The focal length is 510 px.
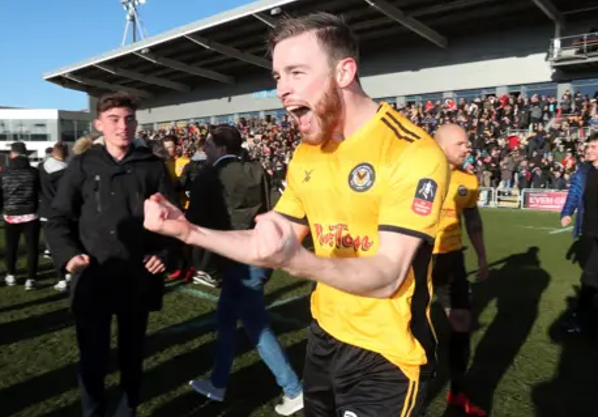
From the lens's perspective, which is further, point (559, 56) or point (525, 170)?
point (559, 56)

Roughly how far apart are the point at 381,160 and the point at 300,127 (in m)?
0.33

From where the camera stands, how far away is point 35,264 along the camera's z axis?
7664mm

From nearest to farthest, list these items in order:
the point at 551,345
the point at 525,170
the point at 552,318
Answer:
the point at 551,345, the point at 552,318, the point at 525,170

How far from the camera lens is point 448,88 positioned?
32.4m

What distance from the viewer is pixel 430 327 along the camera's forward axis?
1.91 metres

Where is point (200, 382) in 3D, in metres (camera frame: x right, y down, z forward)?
(-0.79, 1.39, 4.03)

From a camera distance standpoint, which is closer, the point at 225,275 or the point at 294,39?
the point at 294,39

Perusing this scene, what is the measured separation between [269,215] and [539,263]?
9.52 metres

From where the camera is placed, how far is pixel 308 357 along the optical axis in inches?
82.3

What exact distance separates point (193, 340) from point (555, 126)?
2586 centimetres

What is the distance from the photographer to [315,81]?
1776mm

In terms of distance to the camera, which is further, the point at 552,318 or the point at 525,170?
the point at 525,170

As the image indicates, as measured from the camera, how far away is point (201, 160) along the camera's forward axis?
7863 millimetres

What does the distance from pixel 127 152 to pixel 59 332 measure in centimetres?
339

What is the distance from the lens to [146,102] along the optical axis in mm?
53414

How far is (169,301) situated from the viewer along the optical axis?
6.90m

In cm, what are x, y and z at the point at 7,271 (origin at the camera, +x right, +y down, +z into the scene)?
(-465, 101, 828)

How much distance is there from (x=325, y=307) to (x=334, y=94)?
2.69ft

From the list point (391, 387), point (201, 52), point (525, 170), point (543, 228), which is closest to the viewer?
point (391, 387)

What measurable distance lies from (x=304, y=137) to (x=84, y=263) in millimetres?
1683

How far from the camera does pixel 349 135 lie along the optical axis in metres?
1.90

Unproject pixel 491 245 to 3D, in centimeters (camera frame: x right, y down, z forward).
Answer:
(447, 85, 1155)
